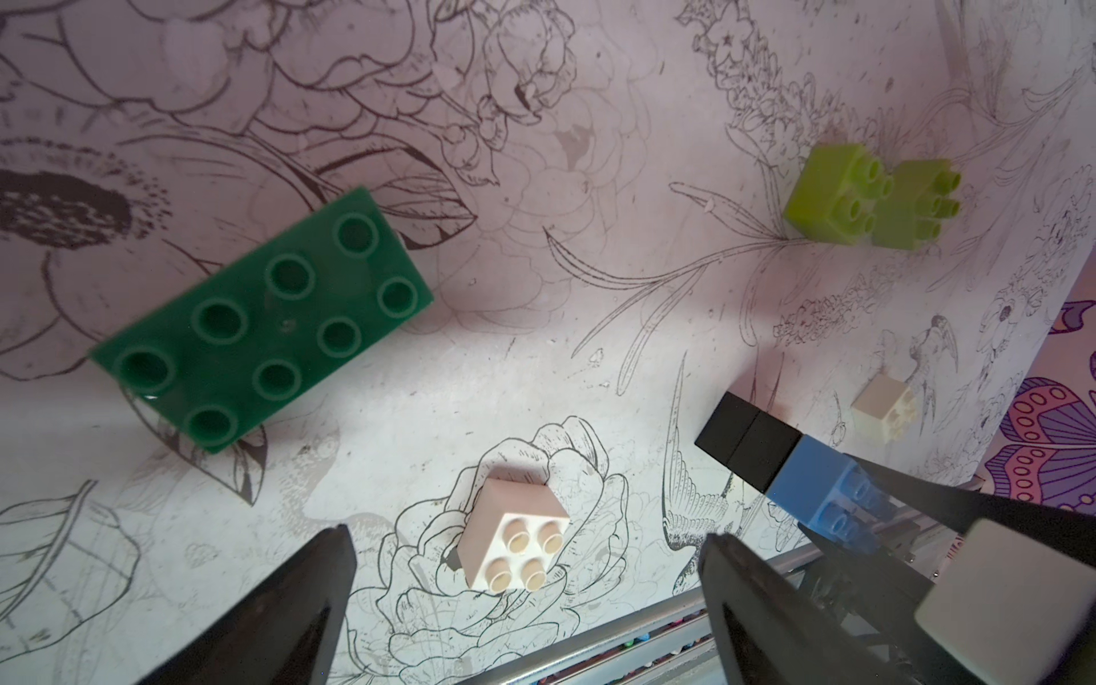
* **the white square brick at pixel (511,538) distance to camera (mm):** 136
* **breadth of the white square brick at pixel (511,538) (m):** 0.04
